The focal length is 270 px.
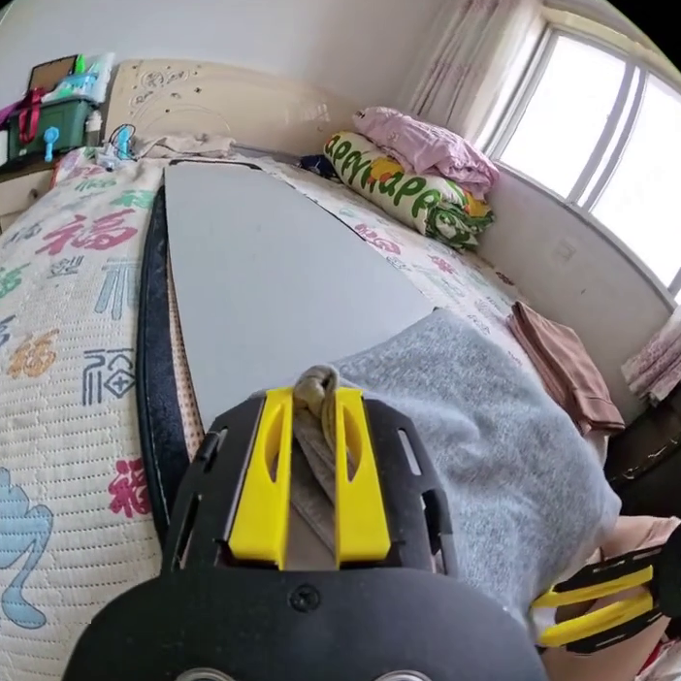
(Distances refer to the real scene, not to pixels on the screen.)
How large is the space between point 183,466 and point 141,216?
63.5 centimetres

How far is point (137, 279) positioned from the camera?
348 millimetres

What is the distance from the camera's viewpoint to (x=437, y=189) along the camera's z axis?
1247mm

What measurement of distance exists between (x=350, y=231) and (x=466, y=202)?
102.8 centimetres

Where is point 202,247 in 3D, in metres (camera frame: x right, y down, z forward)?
(-0.244, -0.176, 0.446)

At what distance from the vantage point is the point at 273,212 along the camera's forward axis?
0.698m

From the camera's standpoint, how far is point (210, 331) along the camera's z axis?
30.6 centimetres

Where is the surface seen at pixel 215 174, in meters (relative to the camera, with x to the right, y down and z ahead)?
(-0.488, -0.710, 0.958)

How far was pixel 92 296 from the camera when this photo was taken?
0.288m

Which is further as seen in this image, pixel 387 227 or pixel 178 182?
pixel 387 227

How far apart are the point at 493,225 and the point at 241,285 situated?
1752 mm

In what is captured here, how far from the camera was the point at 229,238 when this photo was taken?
50.5cm

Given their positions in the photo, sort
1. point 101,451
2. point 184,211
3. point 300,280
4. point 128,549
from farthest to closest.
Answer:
point 184,211 → point 300,280 → point 101,451 → point 128,549

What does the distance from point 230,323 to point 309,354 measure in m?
0.108

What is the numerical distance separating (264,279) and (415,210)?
1.160m

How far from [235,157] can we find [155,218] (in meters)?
1.250

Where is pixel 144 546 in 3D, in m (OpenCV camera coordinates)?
(-0.151, 0.154, 0.134)

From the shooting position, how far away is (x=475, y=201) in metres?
1.437

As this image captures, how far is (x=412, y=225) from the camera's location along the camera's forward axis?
53.89 inches

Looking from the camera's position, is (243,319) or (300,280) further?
(300,280)

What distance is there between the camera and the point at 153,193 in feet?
2.196

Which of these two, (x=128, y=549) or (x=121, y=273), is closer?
(x=128, y=549)

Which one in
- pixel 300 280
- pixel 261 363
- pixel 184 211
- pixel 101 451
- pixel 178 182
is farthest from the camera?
pixel 178 182
